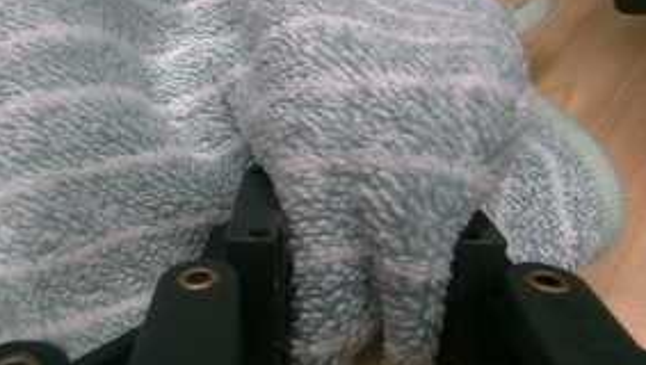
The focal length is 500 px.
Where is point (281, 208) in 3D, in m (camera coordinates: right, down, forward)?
(-0.007, 0.005, 0.085)

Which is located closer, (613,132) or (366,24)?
(366,24)

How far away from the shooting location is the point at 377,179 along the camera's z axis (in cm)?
8.0

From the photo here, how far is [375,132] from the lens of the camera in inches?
3.22

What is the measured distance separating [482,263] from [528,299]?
0.011 m

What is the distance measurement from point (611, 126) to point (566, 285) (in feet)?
0.438

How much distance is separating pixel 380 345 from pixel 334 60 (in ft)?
0.170

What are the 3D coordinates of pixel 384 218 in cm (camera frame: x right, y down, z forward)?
(0.9, 0.6, 7.8)

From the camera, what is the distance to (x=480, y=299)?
0.079 meters

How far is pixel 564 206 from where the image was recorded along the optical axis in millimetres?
122

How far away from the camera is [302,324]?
0.083 metres

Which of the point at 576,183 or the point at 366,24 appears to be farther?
the point at 576,183

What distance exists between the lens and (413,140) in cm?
8.0

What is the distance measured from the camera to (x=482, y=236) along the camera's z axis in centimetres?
8.0

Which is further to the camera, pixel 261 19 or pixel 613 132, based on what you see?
pixel 613 132

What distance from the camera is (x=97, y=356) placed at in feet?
0.207

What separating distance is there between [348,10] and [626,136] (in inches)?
5.23
